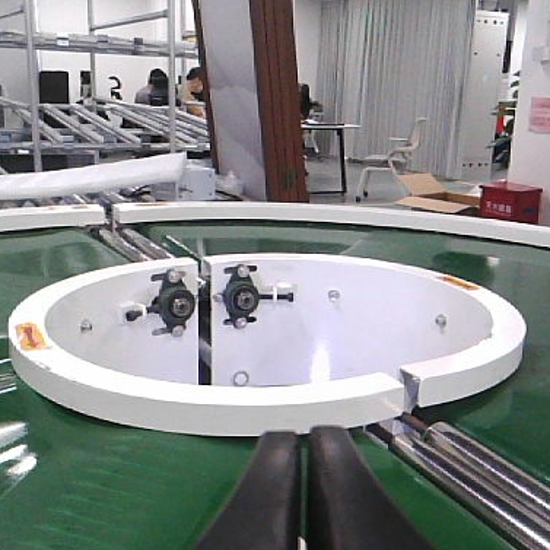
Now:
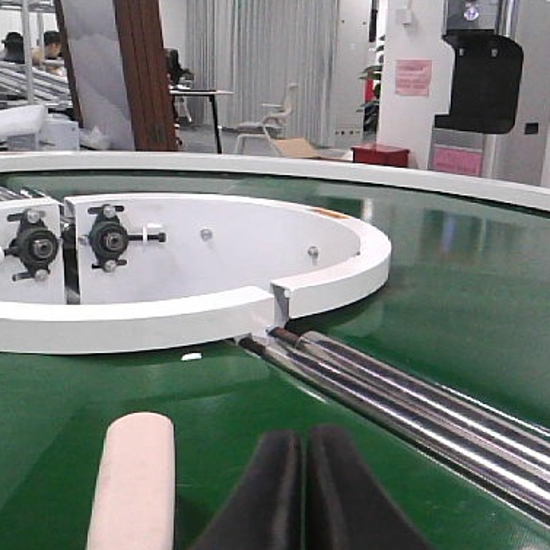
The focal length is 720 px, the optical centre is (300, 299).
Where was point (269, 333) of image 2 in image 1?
[396, 418]
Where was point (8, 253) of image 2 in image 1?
[150, 310]
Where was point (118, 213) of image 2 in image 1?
[251, 273]
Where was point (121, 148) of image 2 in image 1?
[254, 194]
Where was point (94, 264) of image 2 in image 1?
[226, 320]
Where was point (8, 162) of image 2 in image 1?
[151, 213]
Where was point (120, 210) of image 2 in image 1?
[253, 270]
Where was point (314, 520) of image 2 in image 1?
on the gripper
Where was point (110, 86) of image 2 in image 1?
[246, 135]
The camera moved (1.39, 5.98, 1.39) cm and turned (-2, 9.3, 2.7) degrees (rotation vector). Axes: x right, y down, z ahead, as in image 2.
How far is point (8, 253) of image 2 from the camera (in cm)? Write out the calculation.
Match in image 1: (150, 310)
Lens distortion: small
Corrected for the turn = (150, 310) rotated by (2, -9.3, -2.7) degrees = (23, 295)
Disparity in y = 295 - 253 = 42 px
Pixels from centre = 295 - 299 = -4 px
Depth = (focal length * move down - pixels from centre * move ahead) / disparity = (720 * 5.98 - (-4) * 1.39) / 42 = (4305.6 - (-5.56)) / 42 = 4311.16 / 42 = 102.6 cm
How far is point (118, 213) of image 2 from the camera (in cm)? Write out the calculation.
Match in image 1: (251, 273)
Lens distortion: small
Corrected for the turn = (251, 273) rotated by (2, -9.3, -2.7) degrees = (129, 252)
Disparity in y = 252 - 213 = 39 px
Pixels from centre = 252 - 299 = -47 px
Depth = (focal length * move down - pixels from centre * move ahead) / disparity = (720 * 5.98 - (-47) * 1.39) / 39 = (4305.6 - (-65.33)) / 39 = 4370.93 / 39 = 112.1 cm
